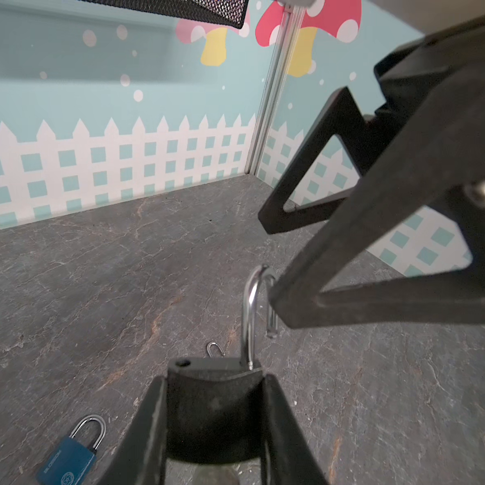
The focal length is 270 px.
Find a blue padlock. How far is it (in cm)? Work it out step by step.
Position in the image: (62, 473)
Edges: (61, 442), (91, 466)
Size in the image = sqrt((91 - 61)^2 + (466 - 442)^2) = 38 px
True size: about 3.5 cm
Depth = focal length * true size / size in the image = 270 * 3.5 / 38 = 24.9 cm
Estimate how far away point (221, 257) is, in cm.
53.2
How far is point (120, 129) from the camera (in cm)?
57.1
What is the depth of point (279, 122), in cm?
78.8
